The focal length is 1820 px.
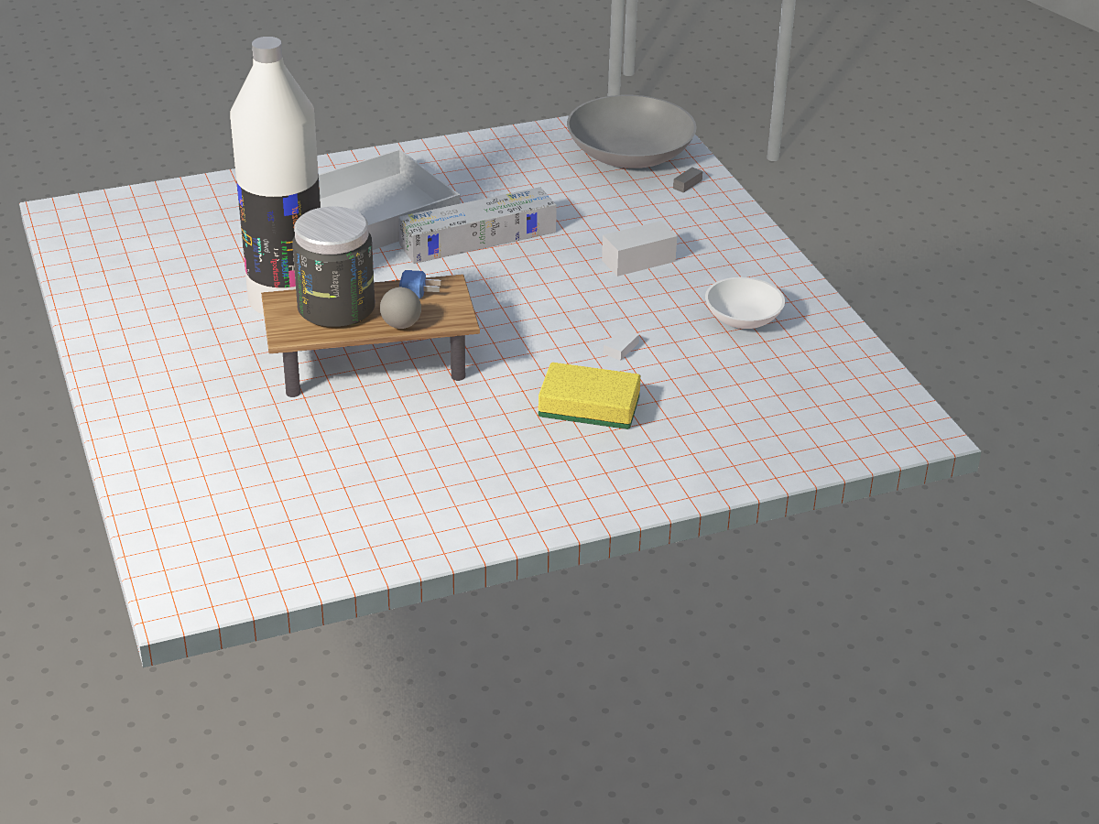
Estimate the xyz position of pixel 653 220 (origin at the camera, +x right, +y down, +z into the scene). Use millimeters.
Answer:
(126, -233, 2206)

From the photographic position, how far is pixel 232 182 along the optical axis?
2.26m

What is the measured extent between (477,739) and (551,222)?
95.5 centimetres

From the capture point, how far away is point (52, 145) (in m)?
4.25

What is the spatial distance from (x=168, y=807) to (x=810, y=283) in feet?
4.12

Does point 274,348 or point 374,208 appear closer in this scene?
point 274,348

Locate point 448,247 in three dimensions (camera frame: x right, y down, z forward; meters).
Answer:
(-0.118, -0.192, 2.123)

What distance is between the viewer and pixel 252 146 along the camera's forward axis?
6.225 ft

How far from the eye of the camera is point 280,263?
6.491 feet

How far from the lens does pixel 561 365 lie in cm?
190.9

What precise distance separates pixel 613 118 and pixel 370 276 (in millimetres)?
617

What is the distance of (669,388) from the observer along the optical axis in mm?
1928

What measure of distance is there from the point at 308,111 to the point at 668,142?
0.60 m

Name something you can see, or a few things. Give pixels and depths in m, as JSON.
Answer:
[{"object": "bowl", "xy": [631, 130], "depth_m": 2.374}, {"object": "box", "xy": [477, 224], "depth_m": 2.123}]

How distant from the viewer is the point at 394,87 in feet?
14.81

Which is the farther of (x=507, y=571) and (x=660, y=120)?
(x=660, y=120)

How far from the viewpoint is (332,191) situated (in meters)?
2.23

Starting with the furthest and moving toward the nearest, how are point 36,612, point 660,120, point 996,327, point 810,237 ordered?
1. point 810,237
2. point 996,327
3. point 36,612
4. point 660,120
